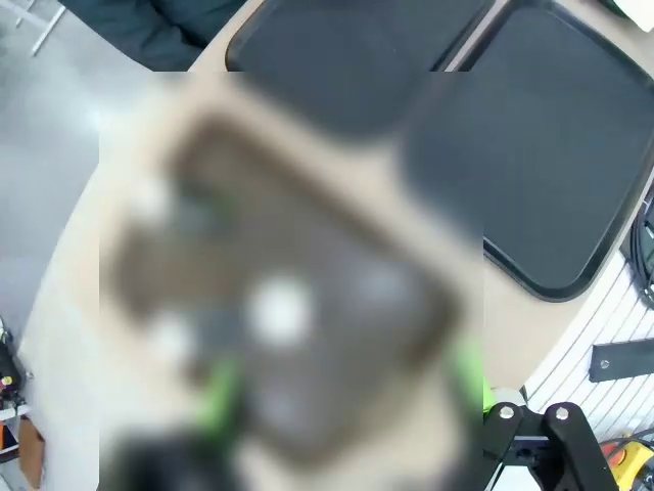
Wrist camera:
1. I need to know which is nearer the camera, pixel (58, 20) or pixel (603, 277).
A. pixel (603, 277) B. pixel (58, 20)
A
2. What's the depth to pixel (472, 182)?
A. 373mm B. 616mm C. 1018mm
A
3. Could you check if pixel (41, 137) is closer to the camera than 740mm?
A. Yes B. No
B
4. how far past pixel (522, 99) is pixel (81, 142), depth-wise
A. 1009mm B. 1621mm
A
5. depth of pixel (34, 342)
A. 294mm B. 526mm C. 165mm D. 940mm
B
